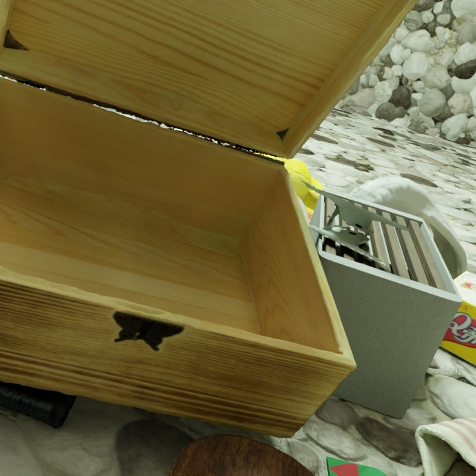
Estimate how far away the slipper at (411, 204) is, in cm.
76.5
